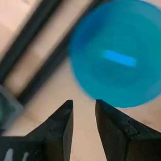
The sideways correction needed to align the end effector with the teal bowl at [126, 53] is 0.065 meters right.
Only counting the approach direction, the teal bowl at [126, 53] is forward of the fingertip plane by 0.101 meters.
